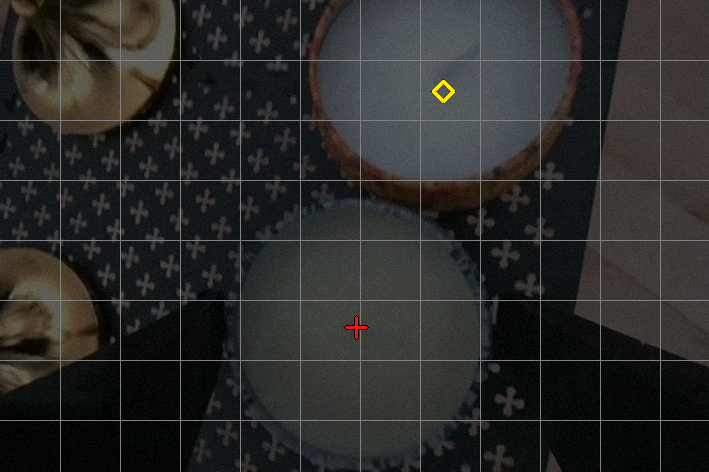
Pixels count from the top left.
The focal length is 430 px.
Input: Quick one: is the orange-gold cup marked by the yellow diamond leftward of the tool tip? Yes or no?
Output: no
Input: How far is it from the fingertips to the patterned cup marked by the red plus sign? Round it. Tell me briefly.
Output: 1 cm away.
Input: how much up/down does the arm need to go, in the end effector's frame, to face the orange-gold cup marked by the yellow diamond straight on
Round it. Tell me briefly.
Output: Approximately 5 cm up.
